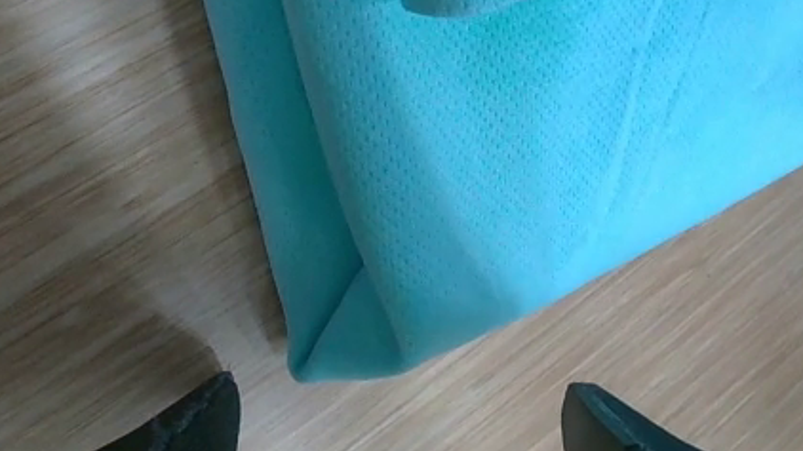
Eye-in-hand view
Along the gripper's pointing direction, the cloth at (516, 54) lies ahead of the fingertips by 3 centimetres.
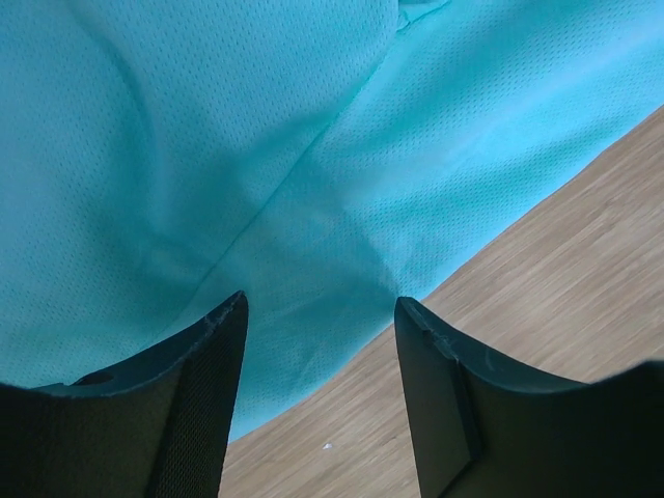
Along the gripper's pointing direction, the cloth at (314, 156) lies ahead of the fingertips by 3 centimetres.
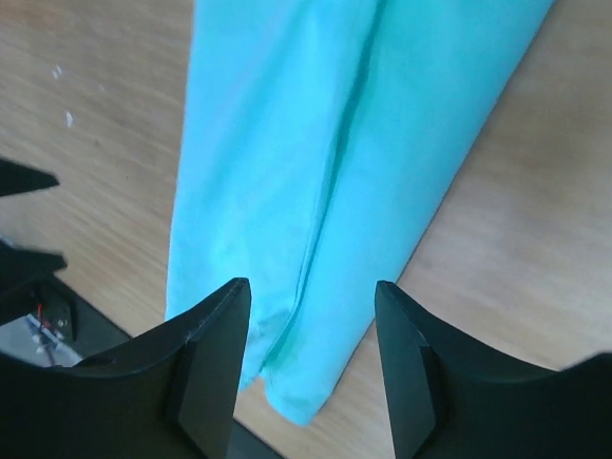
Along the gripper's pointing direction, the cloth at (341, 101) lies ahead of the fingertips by 12 centimetres.
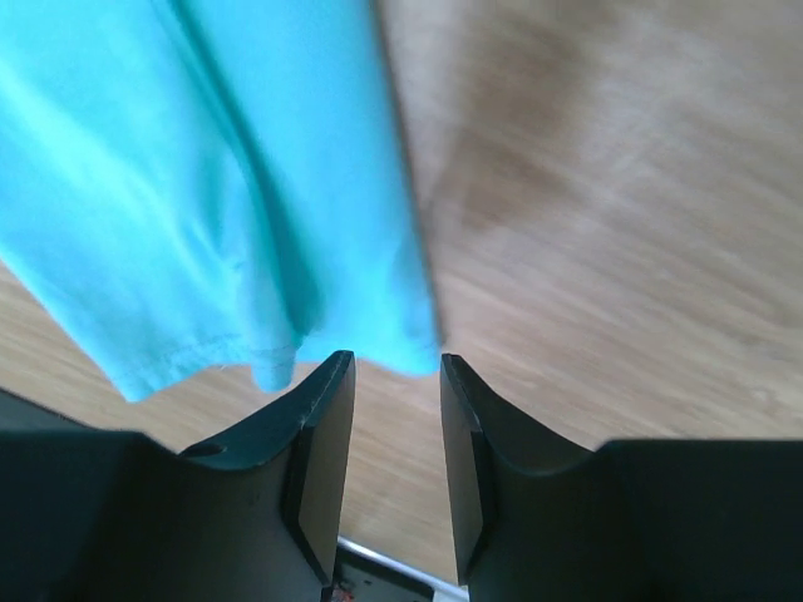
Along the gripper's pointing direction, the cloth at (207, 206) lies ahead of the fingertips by 5 centimetres.
